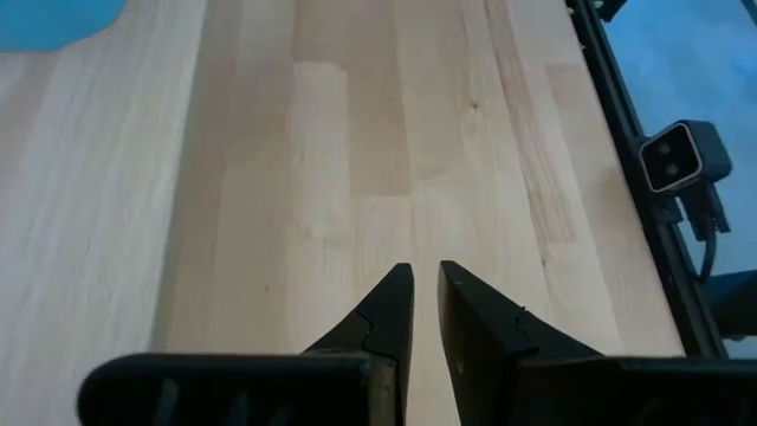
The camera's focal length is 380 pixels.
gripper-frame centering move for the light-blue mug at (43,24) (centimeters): left: 13.5, up: 7.4
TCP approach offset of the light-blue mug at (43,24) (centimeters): 5.8
